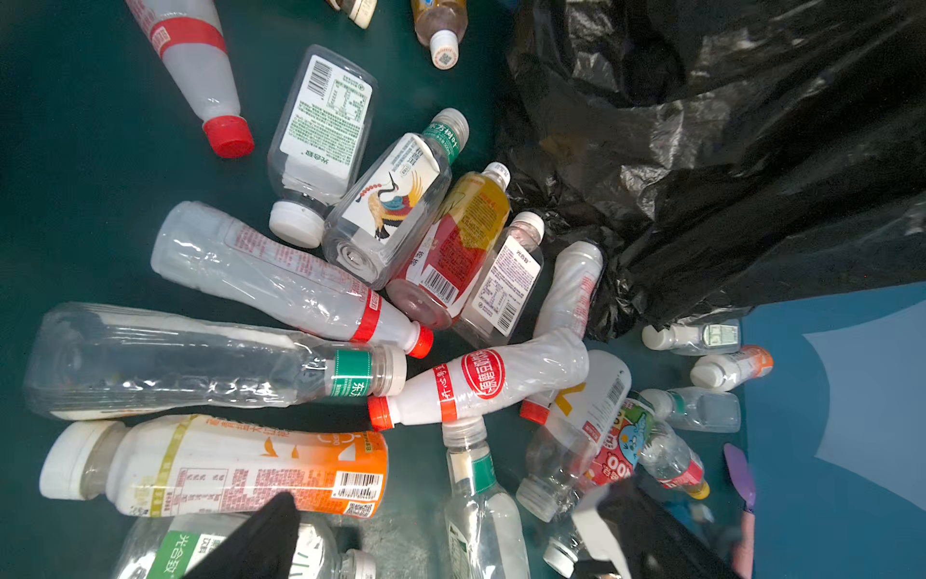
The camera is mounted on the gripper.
**Should I advise someone starting from the white red-capped bottle near (x=480, y=382) to search to the right in the image for the labelled bottle near (x=210, y=254)?**
no

**If the image were flipped only top to bottom, which side of the white red-capped bottle near (x=480, y=382) would the labelled bottle near (x=210, y=254) be on, right or left?**
left

